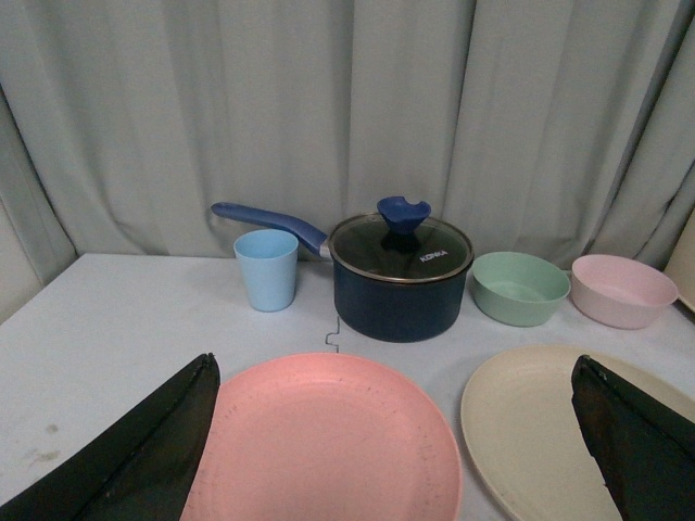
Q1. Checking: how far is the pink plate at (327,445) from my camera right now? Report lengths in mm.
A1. 379

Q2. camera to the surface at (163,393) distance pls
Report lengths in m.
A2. 0.082

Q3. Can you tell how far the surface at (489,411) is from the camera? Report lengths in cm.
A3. 40.6

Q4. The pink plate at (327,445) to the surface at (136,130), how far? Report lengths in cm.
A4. 42.9

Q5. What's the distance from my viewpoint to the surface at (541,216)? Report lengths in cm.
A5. 59.1

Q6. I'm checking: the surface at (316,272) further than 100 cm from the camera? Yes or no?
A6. no

